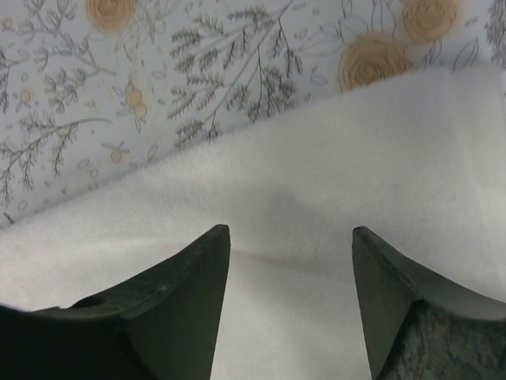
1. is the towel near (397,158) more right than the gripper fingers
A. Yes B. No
A. Yes
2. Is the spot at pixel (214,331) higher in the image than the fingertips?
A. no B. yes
A. no
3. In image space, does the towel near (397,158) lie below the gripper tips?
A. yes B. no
B. no
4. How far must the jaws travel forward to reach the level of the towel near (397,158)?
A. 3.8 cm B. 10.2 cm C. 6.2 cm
C. 6.2 cm
